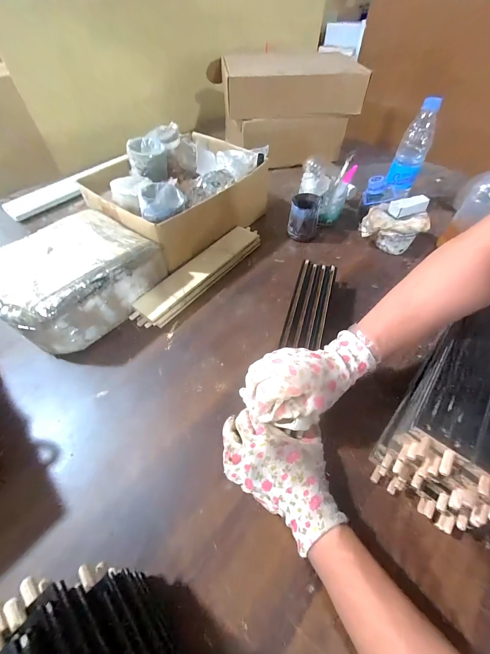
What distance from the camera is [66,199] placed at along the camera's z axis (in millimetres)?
674

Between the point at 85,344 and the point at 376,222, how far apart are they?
0.576 metres

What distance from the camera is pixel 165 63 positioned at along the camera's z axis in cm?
85.6

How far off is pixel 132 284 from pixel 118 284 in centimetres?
2.4

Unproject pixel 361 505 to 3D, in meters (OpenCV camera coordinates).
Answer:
(0.136, 0.207, 0.313)

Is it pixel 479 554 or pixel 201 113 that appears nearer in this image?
pixel 479 554

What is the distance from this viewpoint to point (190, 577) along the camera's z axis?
274 millimetres

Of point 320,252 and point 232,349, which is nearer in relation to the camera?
point 232,349

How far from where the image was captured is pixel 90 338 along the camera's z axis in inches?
16.67

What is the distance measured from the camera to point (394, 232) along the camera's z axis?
52.3 cm

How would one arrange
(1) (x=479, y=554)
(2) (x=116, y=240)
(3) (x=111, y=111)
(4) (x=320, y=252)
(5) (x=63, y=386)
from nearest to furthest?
(1) (x=479, y=554) → (5) (x=63, y=386) → (2) (x=116, y=240) → (4) (x=320, y=252) → (3) (x=111, y=111)

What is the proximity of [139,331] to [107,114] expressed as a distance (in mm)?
955

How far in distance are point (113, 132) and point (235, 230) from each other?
0.811m

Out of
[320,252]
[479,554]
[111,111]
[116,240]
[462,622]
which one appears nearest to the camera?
[462,622]

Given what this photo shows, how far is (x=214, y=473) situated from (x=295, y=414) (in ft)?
0.423

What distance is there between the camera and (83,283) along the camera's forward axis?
0.388m

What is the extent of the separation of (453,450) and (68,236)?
0.591 m

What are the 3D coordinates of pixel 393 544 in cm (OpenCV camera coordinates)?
(16.1, 23.5, 29.1)

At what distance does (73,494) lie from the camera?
1.046 ft

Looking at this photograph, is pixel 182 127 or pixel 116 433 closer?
pixel 116 433

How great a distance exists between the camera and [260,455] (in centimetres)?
29.8

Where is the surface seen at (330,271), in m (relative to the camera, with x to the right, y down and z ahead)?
(0.153, -0.098, 0.478)

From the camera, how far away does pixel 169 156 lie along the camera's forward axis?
56.2 cm
